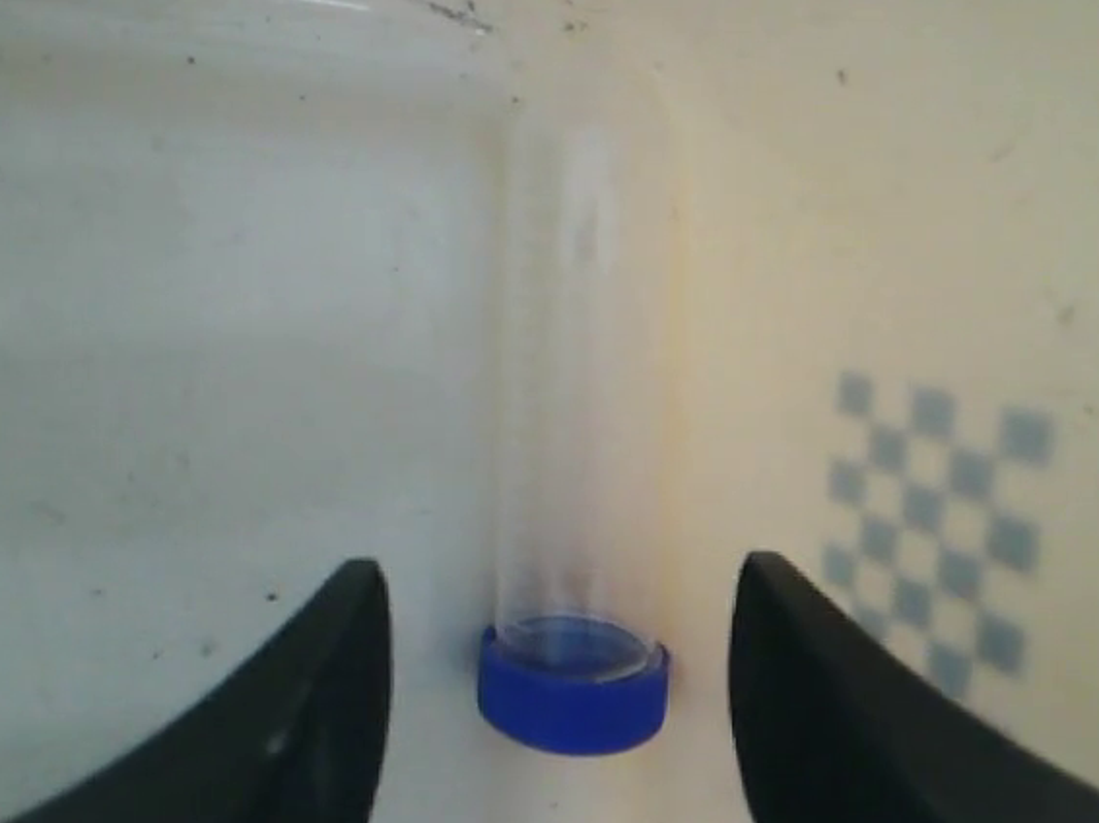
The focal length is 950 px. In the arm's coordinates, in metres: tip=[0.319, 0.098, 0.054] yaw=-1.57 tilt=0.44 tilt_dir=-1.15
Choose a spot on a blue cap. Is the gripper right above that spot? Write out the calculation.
Blue cap: pixel (558, 713)
Going straight down, the gripper lands at: (425, 486)
Offset right in the image: about 0.014 m
Offset up in the image: about -0.032 m
Image right, in the arm's axes = (cos(yaw), sin(yaw)) = (cos(-1.57), sin(-1.57)) = (0.001, -1.000)
Image up, in the arm's axes = (-sin(yaw), cos(yaw)) = (1.000, 0.001)
Move = offset right * image right + offset up * image up = 0.014 * (0.001, -1.000) + (-0.032) * (1.000, 0.001) = (-0.032, -0.014) m
Goal = tip + move = (0.319, 0.098) + (-0.032, -0.014) = (0.287, 0.084) m
Length of the move = sqrt((-0.032)^2 + (-0.014)^2) = 0.035 m
Lined up (within 0.02 m)? 0.035 >= 0.02, so no
